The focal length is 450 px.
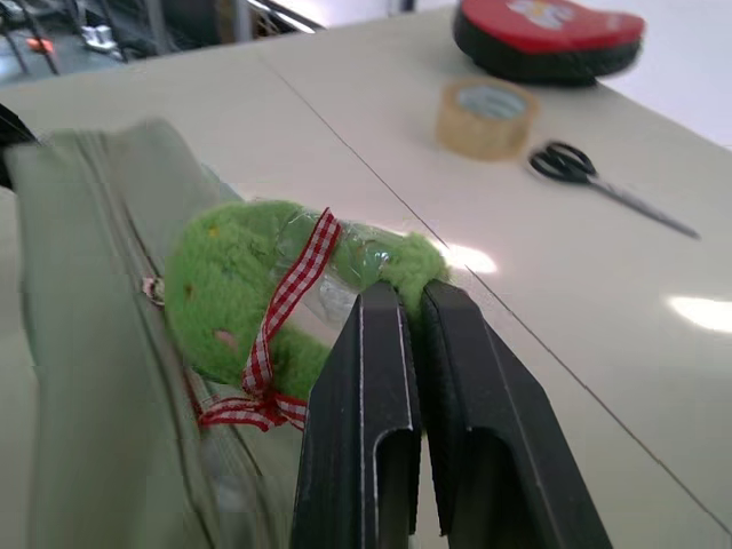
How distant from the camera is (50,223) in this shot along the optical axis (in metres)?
0.19

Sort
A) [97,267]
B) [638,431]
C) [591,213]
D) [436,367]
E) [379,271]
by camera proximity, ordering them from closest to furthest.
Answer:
[436,367]
[379,271]
[97,267]
[638,431]
[591,213]

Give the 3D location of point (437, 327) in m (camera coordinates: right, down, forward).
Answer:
(0.013, 0.009, 0.074)

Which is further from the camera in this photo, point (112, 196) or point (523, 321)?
point (523, 321)

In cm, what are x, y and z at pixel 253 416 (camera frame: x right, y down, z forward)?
(-2.8, 3.7, 11.7)

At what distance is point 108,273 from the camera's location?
184 millimetres

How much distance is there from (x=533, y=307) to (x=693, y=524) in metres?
0.16

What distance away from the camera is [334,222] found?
11.7 centimetres

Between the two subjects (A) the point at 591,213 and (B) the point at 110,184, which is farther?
(A) the point at 591,213

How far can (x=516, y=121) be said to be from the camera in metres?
0.49

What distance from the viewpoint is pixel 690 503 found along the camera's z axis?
0.828 feet

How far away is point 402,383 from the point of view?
0.06 metres

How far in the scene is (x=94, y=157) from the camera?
0.22 meters

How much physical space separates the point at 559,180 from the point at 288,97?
0.34 meters

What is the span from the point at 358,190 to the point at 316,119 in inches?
5.62

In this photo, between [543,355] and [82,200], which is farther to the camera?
[543,355]

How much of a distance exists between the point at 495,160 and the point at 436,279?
1.403 feet

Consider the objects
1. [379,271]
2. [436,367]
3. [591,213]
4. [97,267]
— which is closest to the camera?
[436,367]

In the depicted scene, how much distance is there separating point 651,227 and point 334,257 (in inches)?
16.22

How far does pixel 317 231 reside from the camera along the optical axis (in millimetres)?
116

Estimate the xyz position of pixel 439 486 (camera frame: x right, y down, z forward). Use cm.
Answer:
(1.2, 3.2, 6.8)

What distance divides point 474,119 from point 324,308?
1.352 ft

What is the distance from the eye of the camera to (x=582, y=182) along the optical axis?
0.46m
